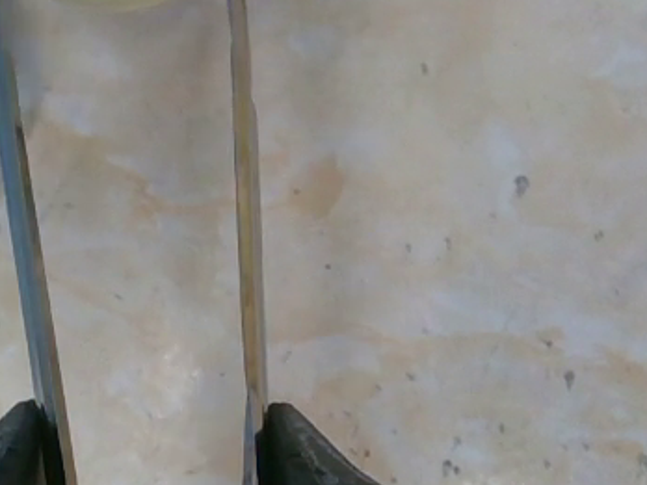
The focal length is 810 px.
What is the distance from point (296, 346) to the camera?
23.7cm

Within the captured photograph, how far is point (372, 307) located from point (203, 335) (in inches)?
1.97

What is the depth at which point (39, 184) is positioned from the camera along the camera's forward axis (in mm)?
244

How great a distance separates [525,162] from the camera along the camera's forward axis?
0.247 metres

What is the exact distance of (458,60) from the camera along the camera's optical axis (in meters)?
0.252

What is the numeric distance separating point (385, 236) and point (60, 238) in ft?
0.324

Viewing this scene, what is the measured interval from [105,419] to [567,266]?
0.141 metres

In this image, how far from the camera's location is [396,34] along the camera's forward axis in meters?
0.253

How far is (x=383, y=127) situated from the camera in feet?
0.814

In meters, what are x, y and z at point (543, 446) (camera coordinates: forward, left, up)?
(0.233, -0.060, -0.057)

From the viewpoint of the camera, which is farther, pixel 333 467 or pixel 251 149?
pixel 251 149

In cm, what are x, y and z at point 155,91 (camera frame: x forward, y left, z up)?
(24.9, 5.3, 4.7)

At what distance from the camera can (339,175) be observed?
0.806 feet

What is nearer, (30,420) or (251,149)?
(30,420)

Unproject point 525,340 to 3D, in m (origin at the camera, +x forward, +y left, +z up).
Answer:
(0.238, -0.056, -0.028)

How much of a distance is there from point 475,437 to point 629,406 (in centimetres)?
4.2

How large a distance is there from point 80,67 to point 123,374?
0.321 feet

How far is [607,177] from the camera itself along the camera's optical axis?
0.808 feet

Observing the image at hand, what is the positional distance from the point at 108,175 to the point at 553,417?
148 mm

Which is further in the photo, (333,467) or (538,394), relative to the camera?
(538,394)

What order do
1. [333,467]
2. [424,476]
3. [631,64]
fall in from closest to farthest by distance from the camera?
[333,467] < [424,476] < [631,64]

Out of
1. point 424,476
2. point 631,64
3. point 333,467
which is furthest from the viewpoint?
point 631,64

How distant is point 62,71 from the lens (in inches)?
9.86
